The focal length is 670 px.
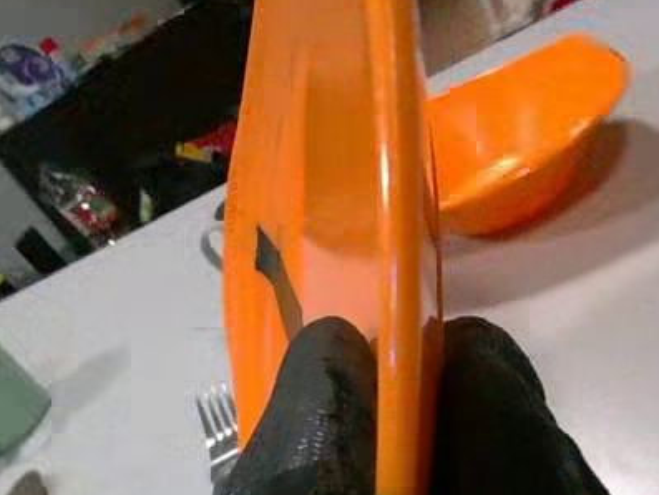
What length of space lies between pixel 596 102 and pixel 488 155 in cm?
9.9

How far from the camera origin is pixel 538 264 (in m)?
0.377

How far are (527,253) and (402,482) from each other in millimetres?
348

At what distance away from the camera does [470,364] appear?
0.243 feet

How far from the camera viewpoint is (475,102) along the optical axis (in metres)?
0.481

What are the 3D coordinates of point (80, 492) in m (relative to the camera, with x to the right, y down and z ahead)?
(-0.163, 0.161, 0.433)

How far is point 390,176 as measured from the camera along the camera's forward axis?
6.4cm

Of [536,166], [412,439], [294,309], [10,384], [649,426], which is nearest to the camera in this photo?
[412,439]

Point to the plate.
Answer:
(334, 186)

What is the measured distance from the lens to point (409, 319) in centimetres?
6.3

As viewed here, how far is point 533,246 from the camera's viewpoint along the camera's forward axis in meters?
0.394

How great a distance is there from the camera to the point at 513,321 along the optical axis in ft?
1.142

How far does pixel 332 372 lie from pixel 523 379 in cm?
2.1

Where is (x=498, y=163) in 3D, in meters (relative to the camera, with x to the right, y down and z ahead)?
(0.115, -0.056, 0.462)

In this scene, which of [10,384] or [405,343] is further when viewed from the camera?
[10,384]

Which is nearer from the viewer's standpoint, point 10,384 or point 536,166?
point 536,166

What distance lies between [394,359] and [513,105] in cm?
43.1

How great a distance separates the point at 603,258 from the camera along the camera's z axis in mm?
354
